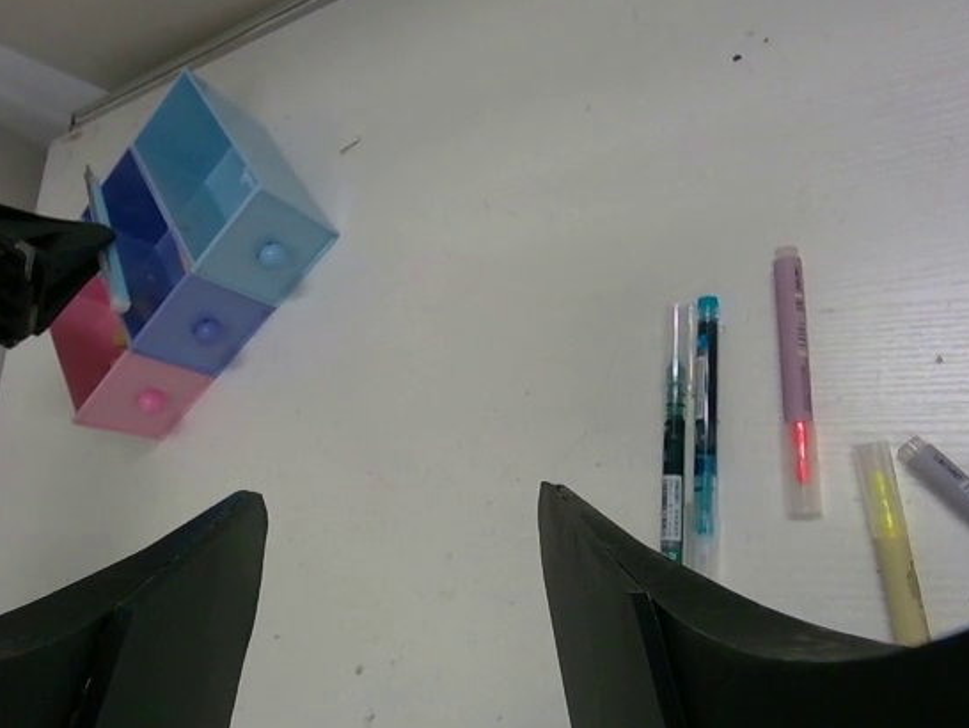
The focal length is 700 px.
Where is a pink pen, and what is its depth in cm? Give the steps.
Location: (803, 478)
Endpoints: (789, 247), (804, 516)
Span in pixels = sqrt((804 - 789)**2 + (516 - 247)**2) = 269 px
True span ~ 12.2 cm
Distance from the camera = focal length * true span / span in pixels = 700 * 12.2 / 269 = 31.7 cm
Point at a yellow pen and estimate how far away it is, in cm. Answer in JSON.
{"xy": [874, 458], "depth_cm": 27.5}
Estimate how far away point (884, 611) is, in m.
0.272
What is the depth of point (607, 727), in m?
0.095
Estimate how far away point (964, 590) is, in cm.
25.9
